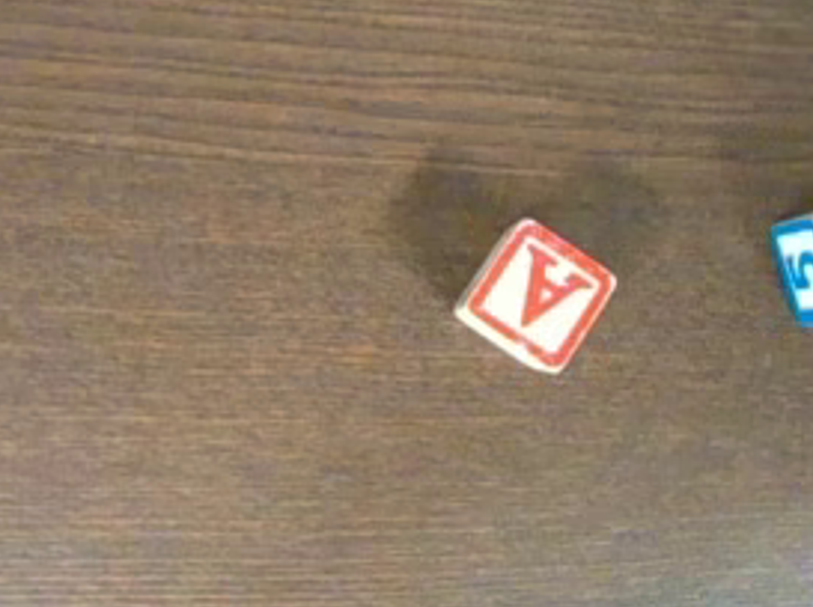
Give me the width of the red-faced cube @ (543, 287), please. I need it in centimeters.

3.1

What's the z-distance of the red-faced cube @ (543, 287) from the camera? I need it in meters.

0.250

